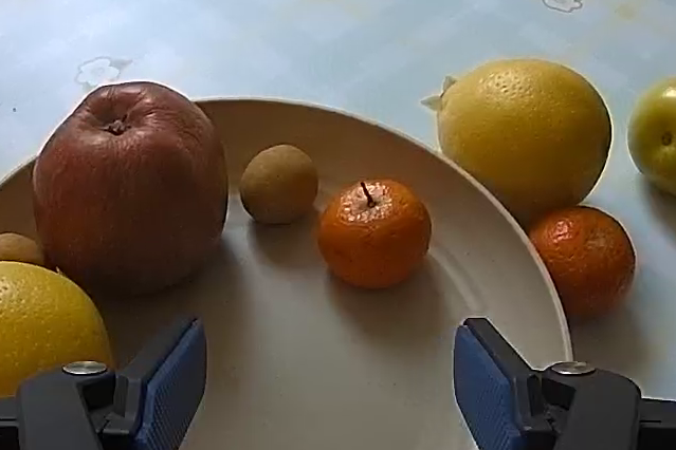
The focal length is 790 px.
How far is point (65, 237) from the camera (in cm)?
22.3
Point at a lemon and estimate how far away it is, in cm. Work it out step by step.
Pixel: (526, 125)
Opposite edges: (466, 74), (592, 185)
Size in the image = sqrt((592 - 466)**2 + (185 - 74)**2) = 168 px
Real size ~ 5.9 cm
Depth = focal length * real size / size in the image = 790 * 5.9 / 168 = 27.7 cm
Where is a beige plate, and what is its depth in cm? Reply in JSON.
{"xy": [326, 439], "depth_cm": 22.2}
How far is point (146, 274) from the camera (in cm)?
23.1
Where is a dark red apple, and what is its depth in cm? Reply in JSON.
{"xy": [131, 177], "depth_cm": 22.0}
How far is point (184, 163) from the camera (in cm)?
23.0
